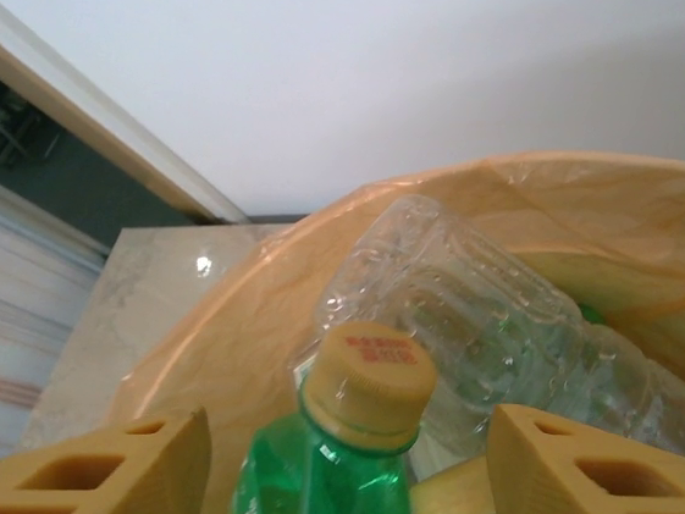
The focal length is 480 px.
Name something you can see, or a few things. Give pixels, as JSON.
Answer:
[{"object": "green bottle", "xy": [313, 502]}]

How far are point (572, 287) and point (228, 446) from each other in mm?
163

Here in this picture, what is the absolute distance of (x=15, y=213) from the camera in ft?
2.376

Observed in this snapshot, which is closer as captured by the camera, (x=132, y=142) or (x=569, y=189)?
(x=569, y=189)

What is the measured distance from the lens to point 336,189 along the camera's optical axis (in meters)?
0.580

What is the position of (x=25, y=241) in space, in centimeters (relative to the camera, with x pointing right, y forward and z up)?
(-50.0, 75.5, 2.5)

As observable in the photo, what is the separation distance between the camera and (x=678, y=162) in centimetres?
12.6

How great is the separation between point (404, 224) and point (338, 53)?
0.260 m

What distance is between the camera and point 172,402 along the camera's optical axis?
18.4cm

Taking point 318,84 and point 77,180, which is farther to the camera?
point 77,180

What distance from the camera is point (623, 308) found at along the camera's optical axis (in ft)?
0.646

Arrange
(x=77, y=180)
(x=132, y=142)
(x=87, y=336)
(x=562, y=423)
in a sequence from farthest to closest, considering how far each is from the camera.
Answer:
(x=77, y=180) → (x=87, y=336) → (x=132, y=142) → (x=562, y=423)

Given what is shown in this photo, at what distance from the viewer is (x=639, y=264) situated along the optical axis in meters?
0.167

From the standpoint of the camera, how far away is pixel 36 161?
132.81 inches

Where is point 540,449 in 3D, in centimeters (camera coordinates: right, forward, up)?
(3.0, 7.2, -2.9)

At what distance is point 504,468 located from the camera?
85 mm

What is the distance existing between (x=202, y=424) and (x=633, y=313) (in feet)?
0.588
